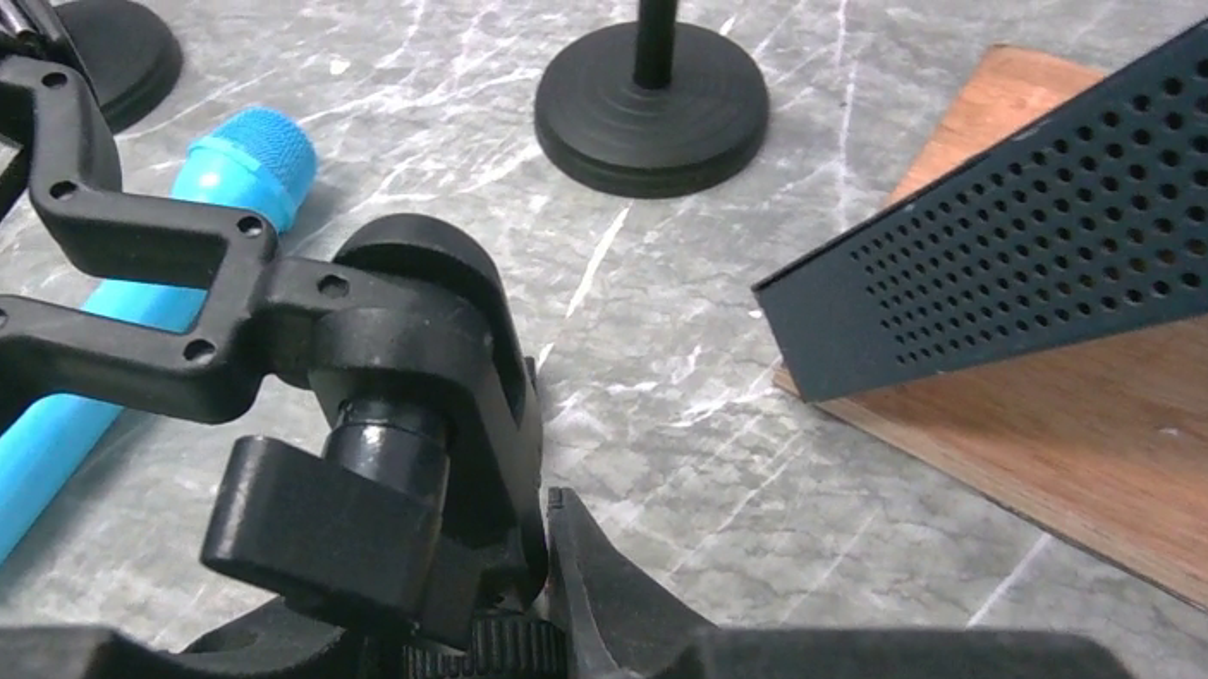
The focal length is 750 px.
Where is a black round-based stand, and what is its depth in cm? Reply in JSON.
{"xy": [650, 112], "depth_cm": 33.1}
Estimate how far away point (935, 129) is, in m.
0.339
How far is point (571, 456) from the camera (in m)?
0.272
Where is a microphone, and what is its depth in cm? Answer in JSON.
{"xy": [246, 171], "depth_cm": 29.9}
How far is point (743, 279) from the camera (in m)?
0.305
